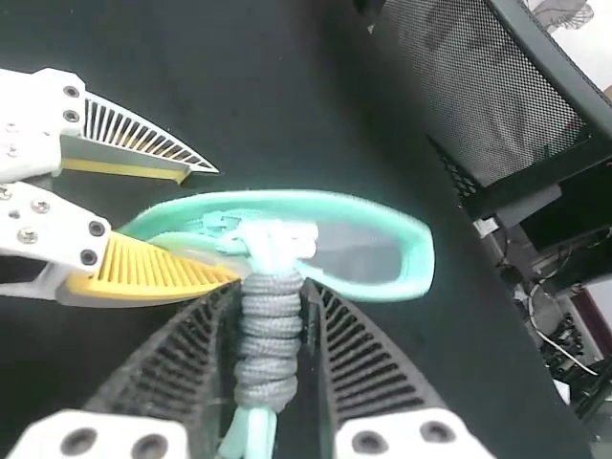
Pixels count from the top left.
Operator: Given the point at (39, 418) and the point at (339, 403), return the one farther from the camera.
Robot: point at (39, 418)
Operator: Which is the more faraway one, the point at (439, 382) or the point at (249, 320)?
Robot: point at (439, 382)
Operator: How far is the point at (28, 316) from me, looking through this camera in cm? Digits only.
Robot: 30
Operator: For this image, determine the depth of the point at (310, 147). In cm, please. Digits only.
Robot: 46
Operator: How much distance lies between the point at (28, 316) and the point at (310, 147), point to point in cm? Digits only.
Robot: 29
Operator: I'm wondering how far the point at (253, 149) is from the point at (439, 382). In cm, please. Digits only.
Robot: 29
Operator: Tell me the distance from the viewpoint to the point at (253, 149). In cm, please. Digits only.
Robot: 43
